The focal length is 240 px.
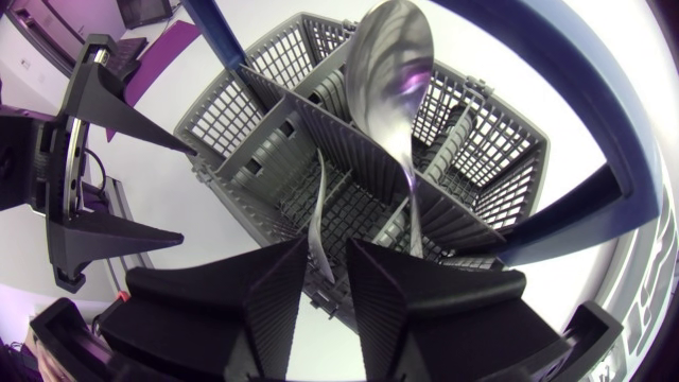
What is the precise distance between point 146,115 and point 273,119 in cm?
37.6

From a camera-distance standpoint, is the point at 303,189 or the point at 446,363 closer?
the point at 446,363

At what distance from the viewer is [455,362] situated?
0.083ft

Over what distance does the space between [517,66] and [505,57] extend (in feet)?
0.073

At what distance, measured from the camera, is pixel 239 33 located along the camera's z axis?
380mm

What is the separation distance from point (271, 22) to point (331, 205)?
36.1 centimetres

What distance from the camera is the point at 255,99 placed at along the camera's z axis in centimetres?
21.9

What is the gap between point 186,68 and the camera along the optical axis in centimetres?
38.1

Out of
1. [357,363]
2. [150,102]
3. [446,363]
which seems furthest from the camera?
[150,102]

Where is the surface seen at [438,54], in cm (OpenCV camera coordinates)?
(15.0, -17.1, 27.6)

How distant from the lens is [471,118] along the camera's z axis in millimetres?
160

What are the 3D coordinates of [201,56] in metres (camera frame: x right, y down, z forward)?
(-0.253, -0.240, 0.382)

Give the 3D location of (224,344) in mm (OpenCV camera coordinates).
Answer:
(-17, 27, 30)

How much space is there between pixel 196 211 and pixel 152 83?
1.217ft

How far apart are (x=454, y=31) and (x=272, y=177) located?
1.130 ft

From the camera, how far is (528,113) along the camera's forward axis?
22.4 cm

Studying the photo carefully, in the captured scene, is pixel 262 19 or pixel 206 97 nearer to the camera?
pixel 206 97

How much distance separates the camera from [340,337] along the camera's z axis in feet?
0.630

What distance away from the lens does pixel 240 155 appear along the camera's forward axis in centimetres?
17.7

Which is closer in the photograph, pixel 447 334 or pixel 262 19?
pixel 447 334

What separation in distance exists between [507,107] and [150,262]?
1.416 ft

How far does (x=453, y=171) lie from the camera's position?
227mm

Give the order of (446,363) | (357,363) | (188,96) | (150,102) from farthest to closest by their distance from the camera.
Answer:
(150,102), (188,96), (357,363), (446,363)
